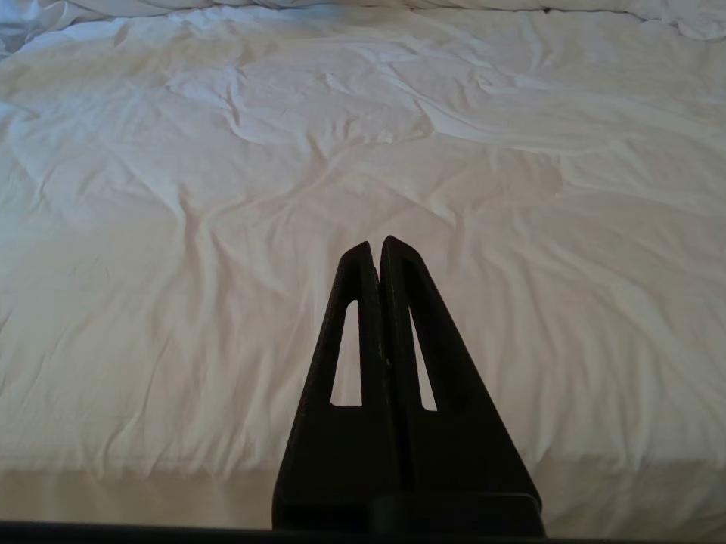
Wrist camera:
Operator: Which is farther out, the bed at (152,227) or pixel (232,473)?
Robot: Looks like the bed at (152,227).
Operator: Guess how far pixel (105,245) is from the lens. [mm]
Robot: It's roughly 487 mm from the lens.
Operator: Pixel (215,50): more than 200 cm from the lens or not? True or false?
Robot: False
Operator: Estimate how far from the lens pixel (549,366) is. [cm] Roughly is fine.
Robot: Around 40 cm.
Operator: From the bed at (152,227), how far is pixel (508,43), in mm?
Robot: Roughly 769 mm in a straight line.
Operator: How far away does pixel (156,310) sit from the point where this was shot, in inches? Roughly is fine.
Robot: I'd say 17 in.
